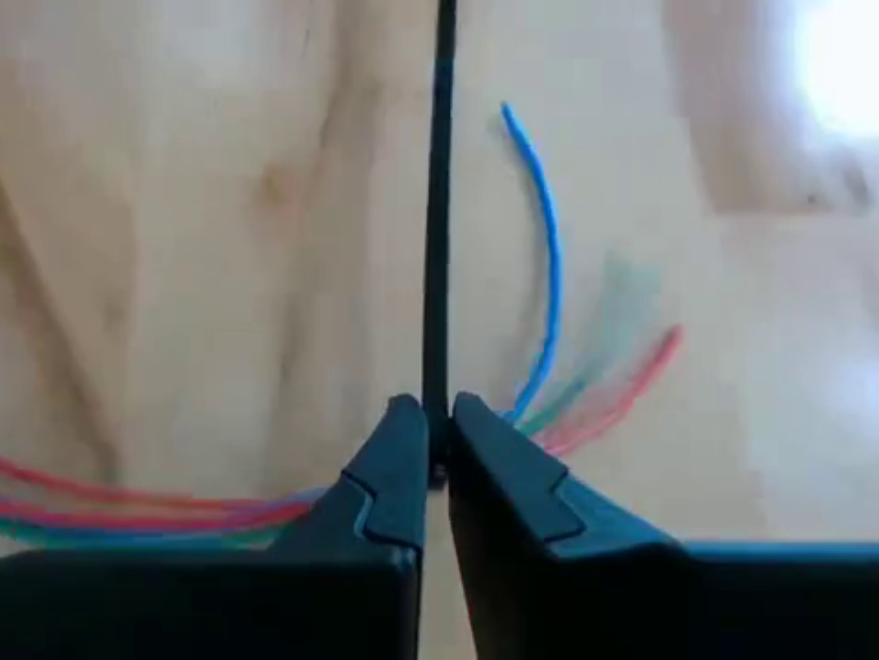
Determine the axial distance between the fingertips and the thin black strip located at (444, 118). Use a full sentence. Ignoring sideways offset, the thin black strip located at (444, 118) is ahead of the fingertips along the gripper's axis by 5.7 centimetres.
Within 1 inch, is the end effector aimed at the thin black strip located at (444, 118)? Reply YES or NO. NO
